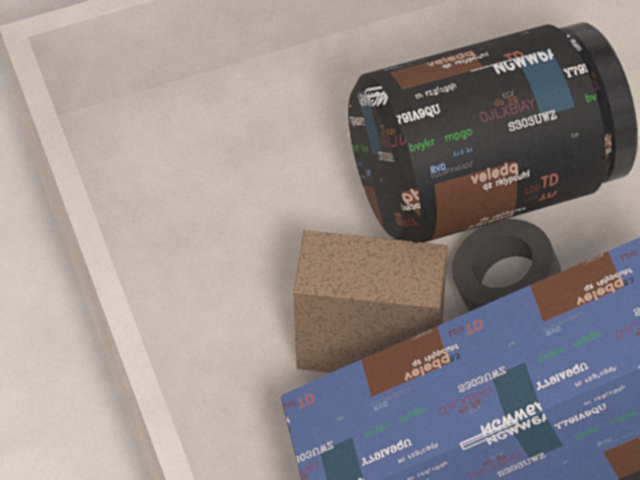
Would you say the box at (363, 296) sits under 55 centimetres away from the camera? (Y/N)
N
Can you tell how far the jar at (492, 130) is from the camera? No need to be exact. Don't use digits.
one hundred six centimetres
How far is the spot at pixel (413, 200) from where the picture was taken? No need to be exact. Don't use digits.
one hundred six centimetres
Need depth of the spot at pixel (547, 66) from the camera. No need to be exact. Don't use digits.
one hundred eight centimetres
